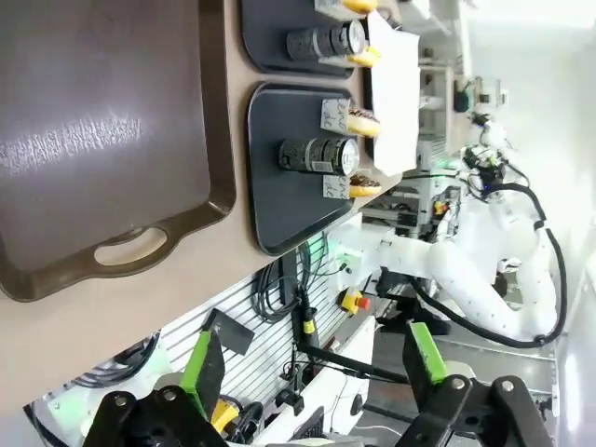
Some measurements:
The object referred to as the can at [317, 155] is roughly 119 millimetres long.
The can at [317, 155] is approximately 51 millimetres in width.
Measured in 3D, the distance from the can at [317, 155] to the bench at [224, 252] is 183 millimetres.
